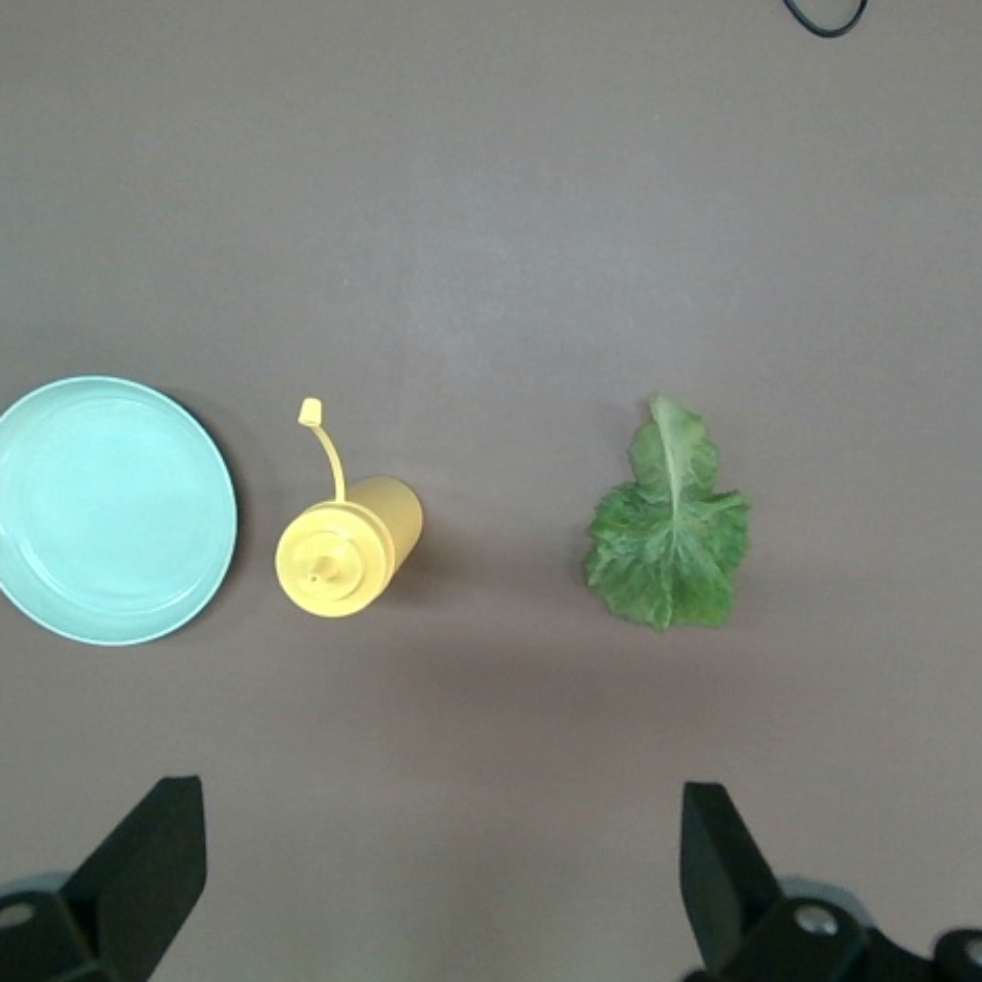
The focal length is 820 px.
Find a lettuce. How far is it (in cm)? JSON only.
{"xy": [670, 536], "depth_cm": 58.4}
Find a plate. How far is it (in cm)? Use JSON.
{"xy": [105, 513], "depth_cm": 60.6}
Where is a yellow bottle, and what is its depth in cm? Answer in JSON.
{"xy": [338, 554], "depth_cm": 43.0}
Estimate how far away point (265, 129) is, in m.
0.57
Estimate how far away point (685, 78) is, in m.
0.56
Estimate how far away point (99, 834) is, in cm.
65.0
